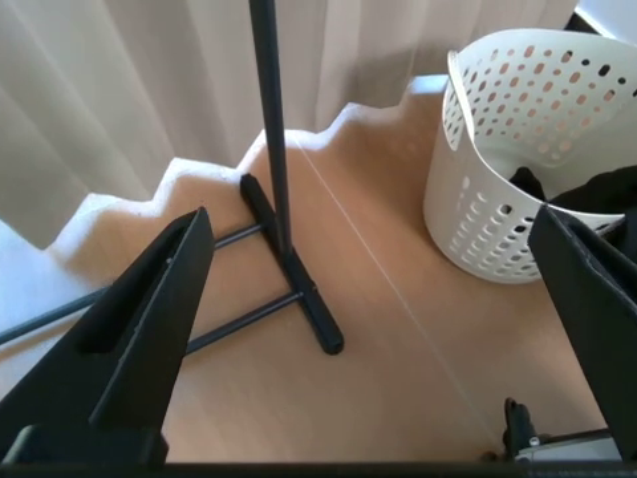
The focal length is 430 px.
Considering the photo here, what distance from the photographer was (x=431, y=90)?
3.554 feet

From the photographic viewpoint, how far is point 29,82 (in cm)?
60.4

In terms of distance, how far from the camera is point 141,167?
0.818m

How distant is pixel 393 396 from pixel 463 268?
277 millimetres

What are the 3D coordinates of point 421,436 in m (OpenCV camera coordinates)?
(0.172, 0.329, 0.712)

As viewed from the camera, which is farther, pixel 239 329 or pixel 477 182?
pixel 239 329

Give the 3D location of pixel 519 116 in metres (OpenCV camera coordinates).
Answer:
(0.415, -0.253, 0.869)

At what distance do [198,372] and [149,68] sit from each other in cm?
51.0

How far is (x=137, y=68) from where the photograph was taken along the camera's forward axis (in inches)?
28.21

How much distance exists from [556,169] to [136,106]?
0.839 meters

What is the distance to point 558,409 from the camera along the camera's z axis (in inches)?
28.90

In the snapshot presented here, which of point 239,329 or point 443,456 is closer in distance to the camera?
point 443,456

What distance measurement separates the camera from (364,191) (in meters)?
0.936

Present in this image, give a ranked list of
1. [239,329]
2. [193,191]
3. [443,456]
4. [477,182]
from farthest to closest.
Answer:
1. [193,191]
2. [239,329]
3. [443,456]
4. [477,182]

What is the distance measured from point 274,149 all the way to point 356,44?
1.417 feet

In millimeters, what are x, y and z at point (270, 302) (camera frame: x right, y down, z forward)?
(-86, 115, 799)

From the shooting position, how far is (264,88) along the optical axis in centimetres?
45.8

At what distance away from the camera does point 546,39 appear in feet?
2.401

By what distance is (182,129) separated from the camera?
83.1 cm

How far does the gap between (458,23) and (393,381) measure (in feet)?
2.502

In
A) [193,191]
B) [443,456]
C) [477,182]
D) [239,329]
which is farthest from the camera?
[193,191]

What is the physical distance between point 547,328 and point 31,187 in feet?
3.093

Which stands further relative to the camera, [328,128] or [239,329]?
[328,128]
